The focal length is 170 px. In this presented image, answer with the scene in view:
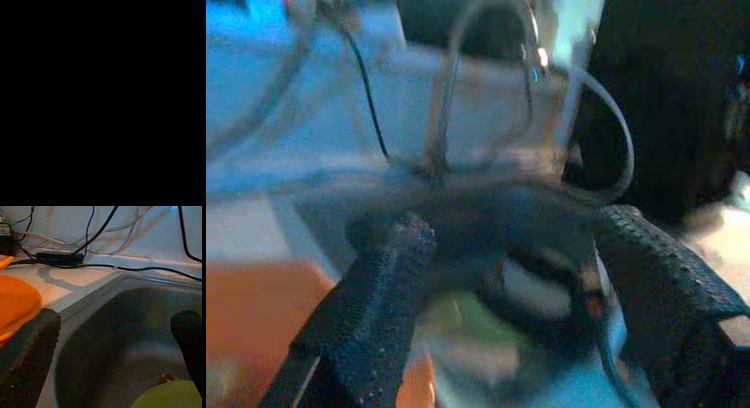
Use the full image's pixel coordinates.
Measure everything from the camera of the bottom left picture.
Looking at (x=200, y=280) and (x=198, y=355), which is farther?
(x=200, y=280)

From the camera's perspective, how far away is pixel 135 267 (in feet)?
1.465

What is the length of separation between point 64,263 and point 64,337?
34.8cm

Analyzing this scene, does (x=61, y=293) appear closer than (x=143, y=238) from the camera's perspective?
Yes

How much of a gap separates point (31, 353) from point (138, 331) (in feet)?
1.082

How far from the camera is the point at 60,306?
0.238 metres

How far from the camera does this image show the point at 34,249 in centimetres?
56.3

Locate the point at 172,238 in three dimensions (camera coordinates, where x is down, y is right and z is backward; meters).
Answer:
(-0.163, 0.170, -0.389)

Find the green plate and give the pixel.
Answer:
[171, 397]

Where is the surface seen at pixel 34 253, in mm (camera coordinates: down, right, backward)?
(-176, -219, -557)

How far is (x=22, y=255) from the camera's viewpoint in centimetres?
56.7

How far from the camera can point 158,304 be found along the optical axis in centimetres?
35.9

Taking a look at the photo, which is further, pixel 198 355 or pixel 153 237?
pixel 153 237

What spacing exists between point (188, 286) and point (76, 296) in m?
0.238

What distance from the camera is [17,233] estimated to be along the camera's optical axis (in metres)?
0.569

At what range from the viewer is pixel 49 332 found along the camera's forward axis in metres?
0.082

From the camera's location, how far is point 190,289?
344 millimetres
